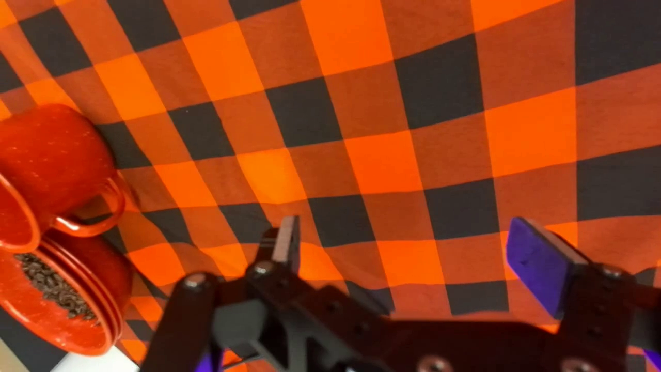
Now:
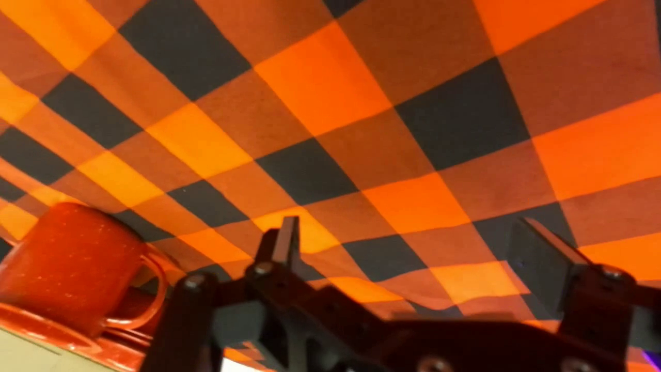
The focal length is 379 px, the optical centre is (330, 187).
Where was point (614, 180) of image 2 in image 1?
[534, 163]
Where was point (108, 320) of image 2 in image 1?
[58, 219]
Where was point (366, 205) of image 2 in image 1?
[343, 156]
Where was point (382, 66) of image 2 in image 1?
[395, 22]
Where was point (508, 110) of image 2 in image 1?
[473, 82]
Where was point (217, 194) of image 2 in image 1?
[216, 120]
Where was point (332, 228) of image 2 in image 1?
[305, 178]
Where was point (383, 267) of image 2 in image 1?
[337, 231]
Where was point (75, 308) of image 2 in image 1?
[32, 192]
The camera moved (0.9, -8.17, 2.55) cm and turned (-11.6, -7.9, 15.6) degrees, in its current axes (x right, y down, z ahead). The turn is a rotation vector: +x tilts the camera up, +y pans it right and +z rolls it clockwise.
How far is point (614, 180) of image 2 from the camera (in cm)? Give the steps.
In image 1: (534, 163)
Lens distortion: small
Without the rotation = (534, 163) rotated by (11.6, 7.9, -15.6) degrees = (592, 8)
Disparity in y = 8 - 180 = -172 px
Pixels from centre = 8 - 187 = -179 px
Depth = (focal length * move down - pixels from centre * move ahead) / disparity = (379 * (-8.17) - (-179) * 2.55) / (-172) = (-3096.43 - (-456.45)) / (-172) = -2639.98 / (-172) = 15.3 cm
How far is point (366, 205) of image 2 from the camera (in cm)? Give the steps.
In image 1: (343, 156)
Lens distortion: small
Without the rotation = (343, 156) rotated by (11.6, 7.9, -15.6) degrees = (377, 66)
Disparity in y = 66 - 205 = -139 px
Pixels from centre = 66 - 187 = -121 px
Depth = (focal length * move down - pixels from centre * move ahead) / disparity = (379 * (-8.17) - (-121) * 2.55) / (-139) = (-3096.43 - (-308.55)) / (-139) = -2787.88 / (-139) = 20.1 cm
